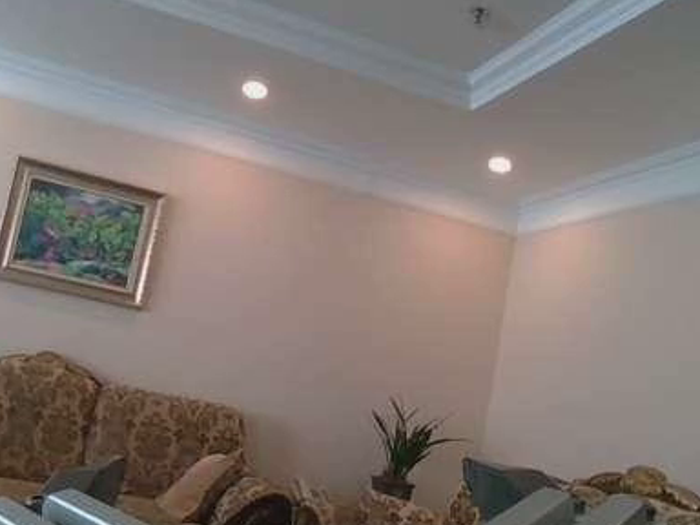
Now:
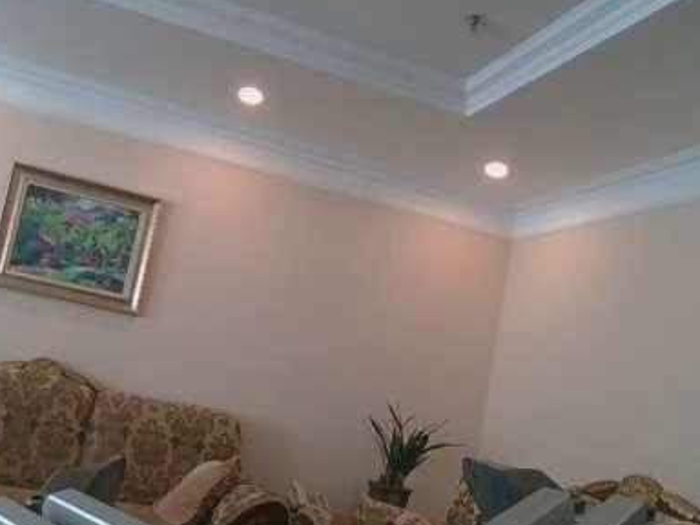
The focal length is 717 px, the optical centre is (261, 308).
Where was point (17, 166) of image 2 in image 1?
[21, 161]
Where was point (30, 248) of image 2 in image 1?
[34, 242]
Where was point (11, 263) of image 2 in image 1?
[15, 257]
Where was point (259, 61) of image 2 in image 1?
[263, 54]
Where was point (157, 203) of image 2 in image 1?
[161, 197]
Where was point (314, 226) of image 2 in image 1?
[317, 221]
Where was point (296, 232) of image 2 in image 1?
[299, 227]
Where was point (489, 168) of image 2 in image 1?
[492, 163]
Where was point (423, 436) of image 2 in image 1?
[426, 431]
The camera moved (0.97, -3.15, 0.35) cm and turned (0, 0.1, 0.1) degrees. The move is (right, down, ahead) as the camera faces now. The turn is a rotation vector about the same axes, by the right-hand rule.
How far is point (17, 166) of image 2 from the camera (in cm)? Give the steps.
In image 1: (21, 161)
Lens distortion: small
Corrected for the turn = (21, 161) rotated by (0, -0.1, -0.1) degrees = (19, 161)
Disparity in y = 161 - 166 = -5 px, too small to triangulate
Depth by eye ≈ 375.4 cm
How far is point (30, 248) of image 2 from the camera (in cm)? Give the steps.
In image 1: (34, 242)
Lens distortion: small
Corrected for the turn = (34, 242) rotated by (0, -0.1, -0.1) degrees = (33, 242)
Disparity in y = 242 - 248 = -6 px, too small to triangulate
Depth by eye ≈ 376.0 cm
